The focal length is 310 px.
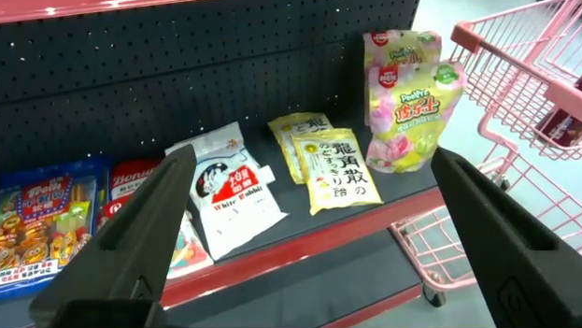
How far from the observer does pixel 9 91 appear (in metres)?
0.461

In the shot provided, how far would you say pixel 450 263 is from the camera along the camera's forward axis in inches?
37.01

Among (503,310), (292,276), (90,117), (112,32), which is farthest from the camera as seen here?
(292,276)

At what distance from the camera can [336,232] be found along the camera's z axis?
0.524 m

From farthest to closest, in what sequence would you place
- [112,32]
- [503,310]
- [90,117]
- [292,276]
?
1. [292,276]
2. [90,117]
3. [112,32]
4. [503,310]

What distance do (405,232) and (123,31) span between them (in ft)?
2.885

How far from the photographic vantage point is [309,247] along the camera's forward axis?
0.515 meters

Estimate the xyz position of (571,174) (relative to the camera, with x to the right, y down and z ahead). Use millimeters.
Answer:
(1242, 46, 1343)

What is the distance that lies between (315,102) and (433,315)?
0.704 m

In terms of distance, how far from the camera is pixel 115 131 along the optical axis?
562mm

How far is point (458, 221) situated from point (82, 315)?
0.113 metres

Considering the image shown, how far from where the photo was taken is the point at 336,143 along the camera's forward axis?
2.019 ft

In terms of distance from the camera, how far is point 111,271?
71 mm

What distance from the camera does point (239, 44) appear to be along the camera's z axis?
1.781 feet

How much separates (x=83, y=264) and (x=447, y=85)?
56.3 centimetres

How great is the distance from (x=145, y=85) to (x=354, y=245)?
685mm

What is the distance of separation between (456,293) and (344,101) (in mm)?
692

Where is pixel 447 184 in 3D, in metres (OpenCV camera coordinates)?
(0.060, 0.008, 0.116)

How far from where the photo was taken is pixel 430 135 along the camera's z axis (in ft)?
1.842

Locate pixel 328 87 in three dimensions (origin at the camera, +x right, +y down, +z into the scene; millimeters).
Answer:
(82, -168, 677)

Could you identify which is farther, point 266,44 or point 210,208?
point 266,44

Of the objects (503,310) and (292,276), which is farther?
(292,276)
